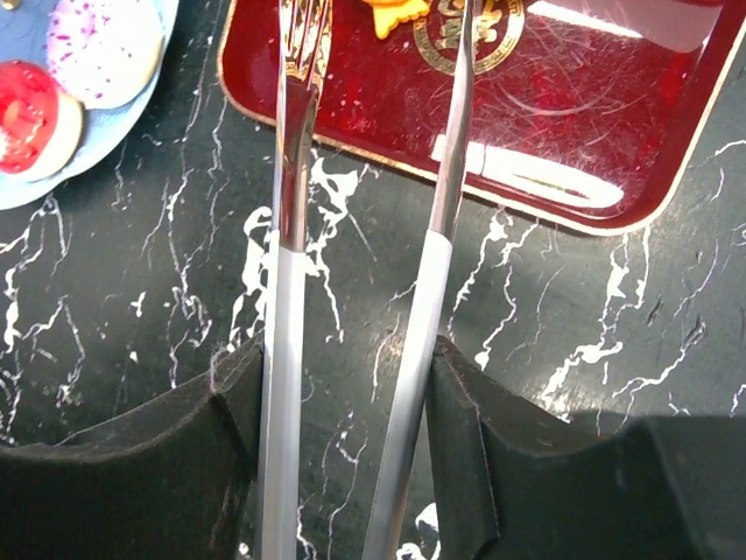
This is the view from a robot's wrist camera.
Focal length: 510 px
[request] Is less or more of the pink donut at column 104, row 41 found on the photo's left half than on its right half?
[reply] more
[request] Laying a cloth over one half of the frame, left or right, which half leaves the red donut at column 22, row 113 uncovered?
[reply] right
